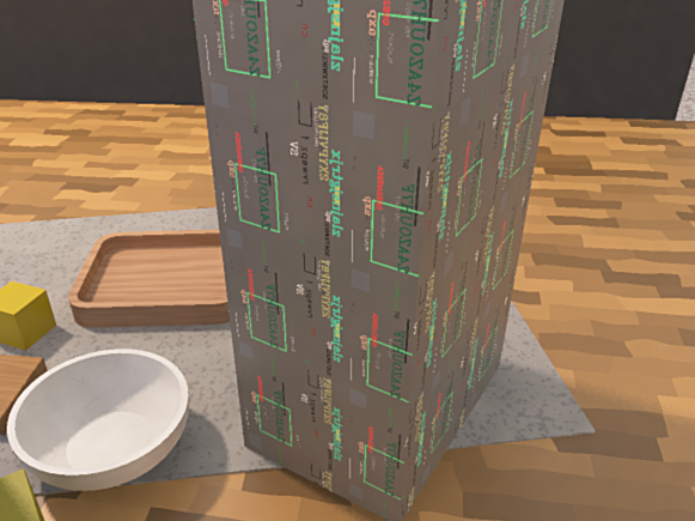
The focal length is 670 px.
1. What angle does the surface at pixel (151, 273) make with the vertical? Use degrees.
90 degrees.
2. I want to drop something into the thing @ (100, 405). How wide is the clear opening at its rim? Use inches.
3.4 inches.
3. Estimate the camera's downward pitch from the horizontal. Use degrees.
32 degrees.
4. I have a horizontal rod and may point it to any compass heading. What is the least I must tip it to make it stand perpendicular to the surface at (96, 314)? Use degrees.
0 degrees.
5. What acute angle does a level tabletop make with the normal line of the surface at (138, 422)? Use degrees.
89 degrees.
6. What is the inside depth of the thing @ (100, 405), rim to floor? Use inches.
1.1 inches.
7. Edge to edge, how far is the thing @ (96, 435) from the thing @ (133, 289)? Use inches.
2.5 inches.
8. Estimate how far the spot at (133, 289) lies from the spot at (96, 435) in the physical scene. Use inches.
5.5 inches.
